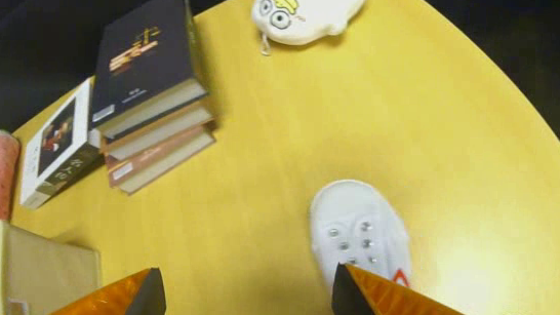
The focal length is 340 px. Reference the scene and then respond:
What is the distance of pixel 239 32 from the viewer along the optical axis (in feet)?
1.86

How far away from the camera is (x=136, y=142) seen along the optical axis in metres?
0.43

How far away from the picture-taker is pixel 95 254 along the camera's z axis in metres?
0.43

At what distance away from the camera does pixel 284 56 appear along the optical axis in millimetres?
498

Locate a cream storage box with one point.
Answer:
(18,274)

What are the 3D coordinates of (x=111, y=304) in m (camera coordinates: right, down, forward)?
(-0.062, 0.065, 0.105)

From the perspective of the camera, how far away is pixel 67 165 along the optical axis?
0.47 m

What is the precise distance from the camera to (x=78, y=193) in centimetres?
51.8

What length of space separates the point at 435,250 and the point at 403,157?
12.3 cm

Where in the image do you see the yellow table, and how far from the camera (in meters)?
(405, 99), 0.391 meters

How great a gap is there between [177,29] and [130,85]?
0.12 meters

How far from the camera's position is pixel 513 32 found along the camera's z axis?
679 millimetres

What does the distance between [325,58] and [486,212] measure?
0.32 meters

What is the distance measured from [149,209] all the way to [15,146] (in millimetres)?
530

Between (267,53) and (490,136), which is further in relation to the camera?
(267,53)

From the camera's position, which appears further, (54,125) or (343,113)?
(54,125)

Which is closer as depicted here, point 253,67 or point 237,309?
point 237,309

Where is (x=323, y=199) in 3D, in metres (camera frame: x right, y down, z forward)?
(0.042, 0.046, 0.319)

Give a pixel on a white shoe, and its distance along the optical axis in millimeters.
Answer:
(358, 234), 289 millimeters

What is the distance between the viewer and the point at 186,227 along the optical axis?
418mm
